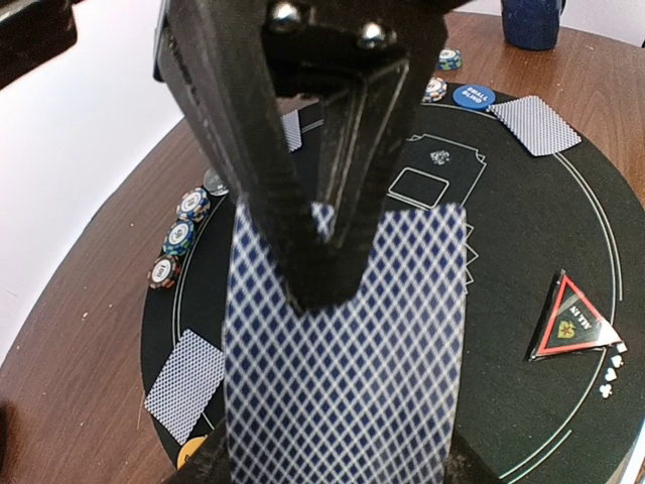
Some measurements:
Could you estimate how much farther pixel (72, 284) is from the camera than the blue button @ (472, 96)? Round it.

About 7 cm.

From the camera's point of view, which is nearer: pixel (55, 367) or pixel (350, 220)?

Pixel (350, 220).

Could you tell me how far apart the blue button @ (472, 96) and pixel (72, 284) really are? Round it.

About 58 cm.

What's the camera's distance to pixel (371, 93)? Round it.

About 8 cm.

